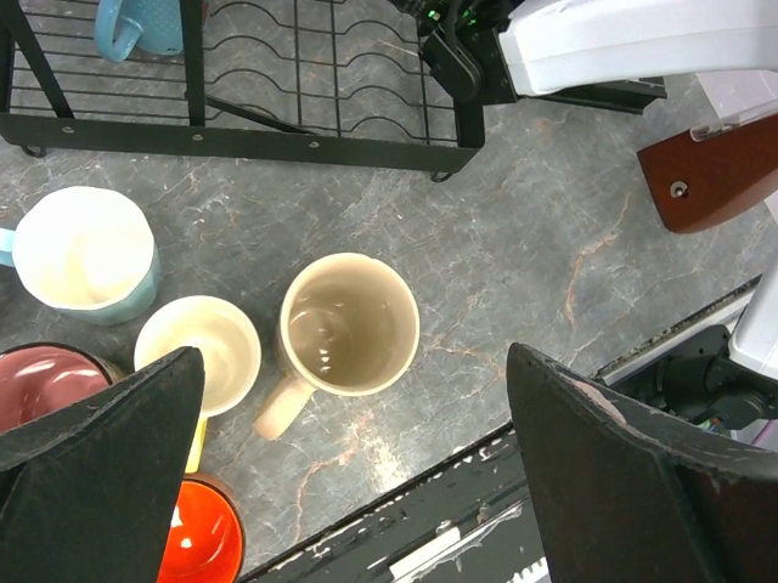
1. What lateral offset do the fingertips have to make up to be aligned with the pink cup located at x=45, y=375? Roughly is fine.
Left 23 centimetres
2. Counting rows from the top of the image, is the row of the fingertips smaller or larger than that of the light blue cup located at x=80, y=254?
Larger
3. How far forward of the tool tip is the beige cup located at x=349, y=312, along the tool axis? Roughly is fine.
19 centimetres
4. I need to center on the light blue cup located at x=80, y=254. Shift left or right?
Left
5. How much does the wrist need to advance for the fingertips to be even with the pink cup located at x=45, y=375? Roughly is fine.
12 centimetres
